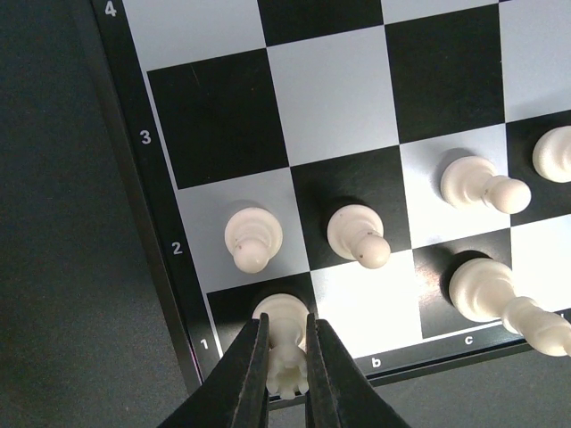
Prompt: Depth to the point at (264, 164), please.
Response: Approx. 97 mm.

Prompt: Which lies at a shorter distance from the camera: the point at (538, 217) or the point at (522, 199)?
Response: The point at (522, 199).

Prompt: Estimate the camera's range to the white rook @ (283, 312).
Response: Approx. 101 mm.

